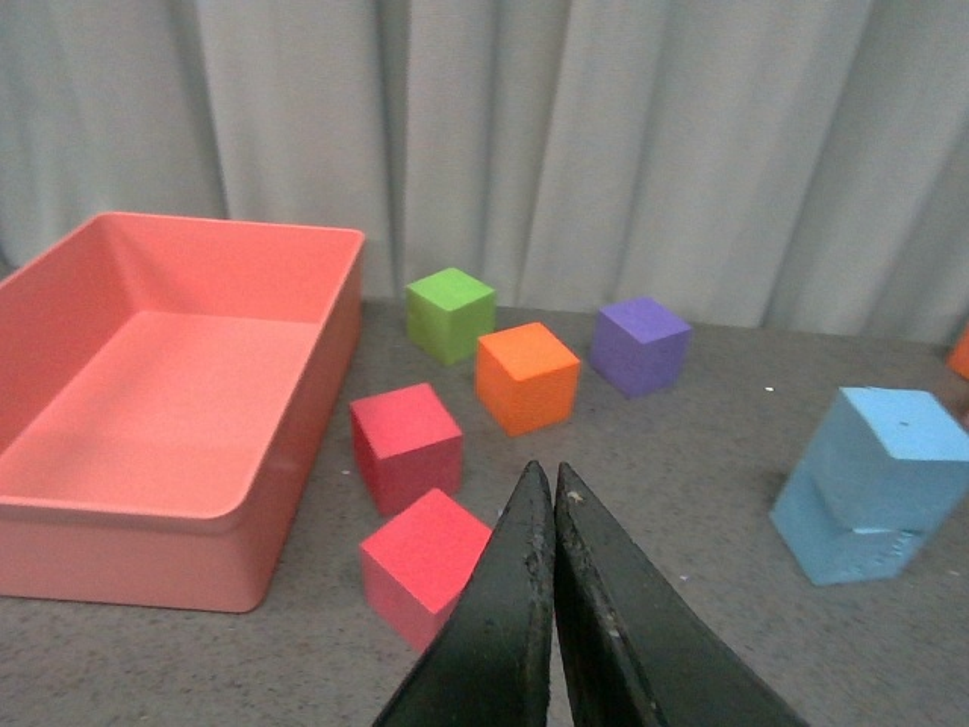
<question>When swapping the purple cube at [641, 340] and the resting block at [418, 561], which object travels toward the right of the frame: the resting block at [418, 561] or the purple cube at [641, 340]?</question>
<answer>the resting block</answer>
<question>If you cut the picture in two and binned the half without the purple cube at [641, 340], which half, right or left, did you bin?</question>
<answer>left</answer>
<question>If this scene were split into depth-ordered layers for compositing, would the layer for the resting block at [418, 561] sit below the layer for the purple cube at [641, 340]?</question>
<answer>no</answer>
